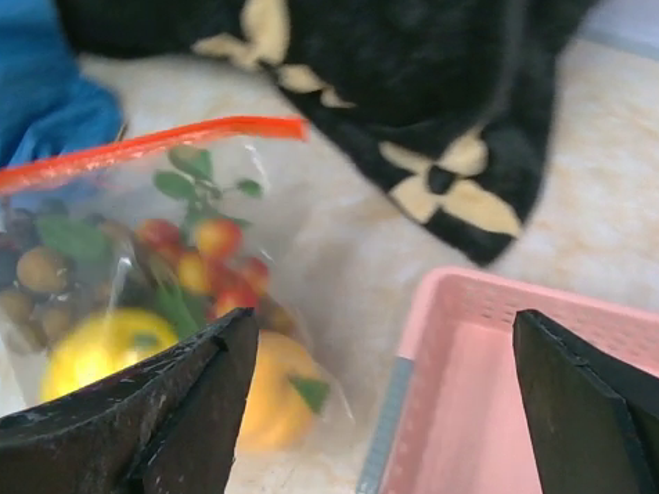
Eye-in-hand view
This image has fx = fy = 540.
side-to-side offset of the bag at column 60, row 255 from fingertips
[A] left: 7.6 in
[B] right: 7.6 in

[A]

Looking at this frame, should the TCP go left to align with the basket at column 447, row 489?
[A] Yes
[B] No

[B]

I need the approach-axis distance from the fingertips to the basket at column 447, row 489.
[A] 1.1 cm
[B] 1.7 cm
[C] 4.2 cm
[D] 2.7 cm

[D]

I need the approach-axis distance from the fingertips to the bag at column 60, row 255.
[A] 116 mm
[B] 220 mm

[A]

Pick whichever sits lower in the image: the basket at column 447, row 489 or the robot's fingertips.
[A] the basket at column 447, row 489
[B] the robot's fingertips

[A]

